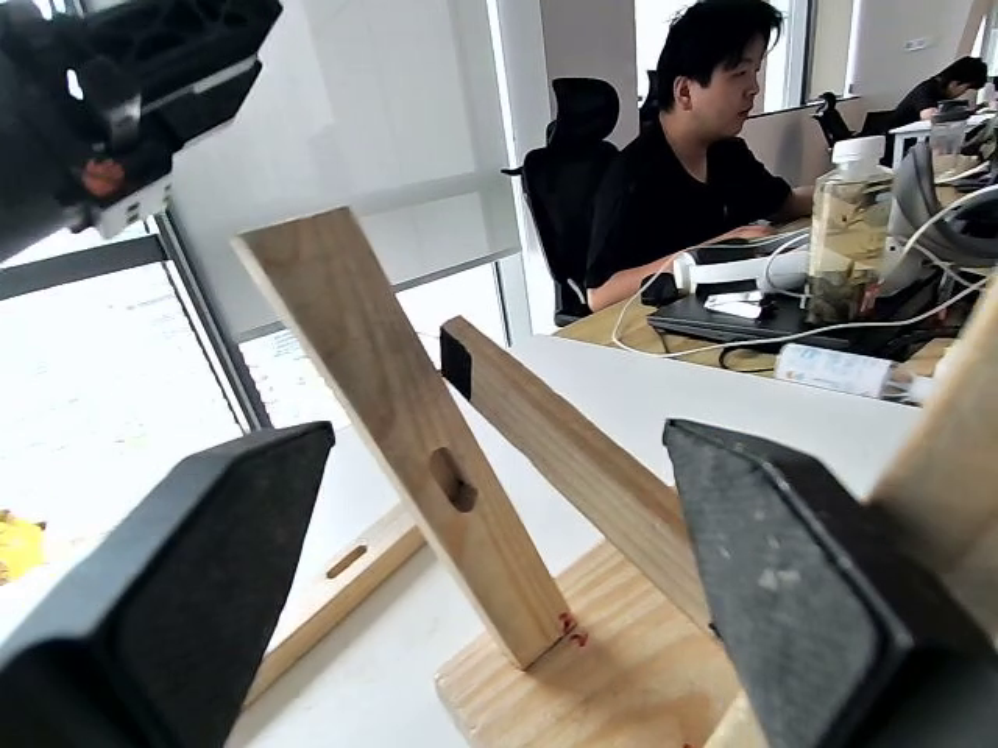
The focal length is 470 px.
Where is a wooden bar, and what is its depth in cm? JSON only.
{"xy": [345, 289], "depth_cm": 13.5}
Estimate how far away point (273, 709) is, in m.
0.259
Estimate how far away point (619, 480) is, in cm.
13.5
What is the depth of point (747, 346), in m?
0.554
